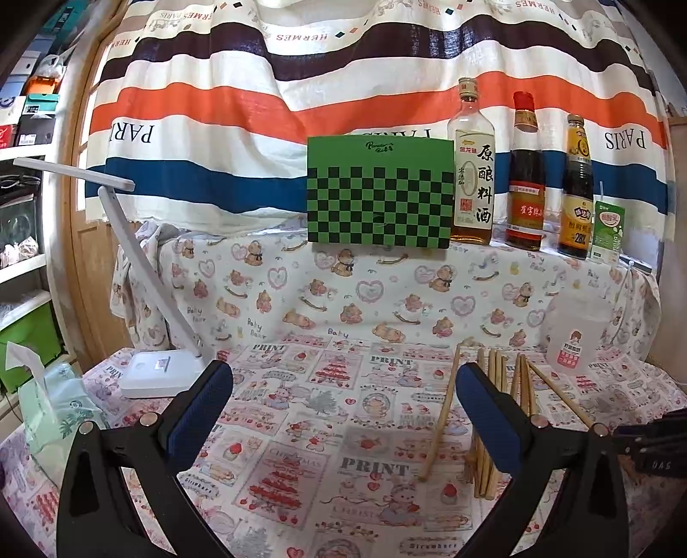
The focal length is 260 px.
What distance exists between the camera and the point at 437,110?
353 millimetres

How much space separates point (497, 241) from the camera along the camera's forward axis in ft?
1.172

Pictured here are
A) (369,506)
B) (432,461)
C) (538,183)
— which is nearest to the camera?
(369,506)

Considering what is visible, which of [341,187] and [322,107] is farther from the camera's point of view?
[322,107]

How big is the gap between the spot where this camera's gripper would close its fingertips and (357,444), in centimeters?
12.0

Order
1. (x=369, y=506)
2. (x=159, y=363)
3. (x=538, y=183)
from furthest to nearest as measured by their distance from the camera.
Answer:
(x=538, y=183), (x=159, y=363), (x=369, y=506)

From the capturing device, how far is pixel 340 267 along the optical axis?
0.347 m

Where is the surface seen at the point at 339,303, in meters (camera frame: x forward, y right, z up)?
(0.361, -0.003, -0.023)

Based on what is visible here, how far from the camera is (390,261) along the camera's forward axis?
331 mm

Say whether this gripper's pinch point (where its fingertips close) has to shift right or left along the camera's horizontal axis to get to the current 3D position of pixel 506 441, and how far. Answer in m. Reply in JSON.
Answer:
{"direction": "right", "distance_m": 0.050}

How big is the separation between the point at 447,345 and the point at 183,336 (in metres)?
0.346

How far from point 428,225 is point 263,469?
11.73 inches

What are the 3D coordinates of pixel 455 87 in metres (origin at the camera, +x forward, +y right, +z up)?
(0.323, 0.193, 0.340)

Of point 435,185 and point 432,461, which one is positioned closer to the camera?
point 432,461

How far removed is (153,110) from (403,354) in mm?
576

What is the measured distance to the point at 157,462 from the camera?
44 mm

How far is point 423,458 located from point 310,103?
0.453 m

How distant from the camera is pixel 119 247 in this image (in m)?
0.414

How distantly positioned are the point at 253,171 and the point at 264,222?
0.086 m

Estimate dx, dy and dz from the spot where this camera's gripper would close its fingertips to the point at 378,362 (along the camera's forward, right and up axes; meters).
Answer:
(0.192, 0.046, -0.061)

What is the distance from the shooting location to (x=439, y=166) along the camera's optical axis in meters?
0.263

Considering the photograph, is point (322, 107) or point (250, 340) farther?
point (250, 340)

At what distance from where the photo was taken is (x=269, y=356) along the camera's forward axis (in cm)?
33.9

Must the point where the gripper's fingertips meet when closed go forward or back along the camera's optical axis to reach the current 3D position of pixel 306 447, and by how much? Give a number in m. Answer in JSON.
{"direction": "forward", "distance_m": 0.061}

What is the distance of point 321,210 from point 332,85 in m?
0.201

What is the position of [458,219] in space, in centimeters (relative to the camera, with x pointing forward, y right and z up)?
(33.1, 16.1, 9.3)

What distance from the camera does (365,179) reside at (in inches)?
11.15
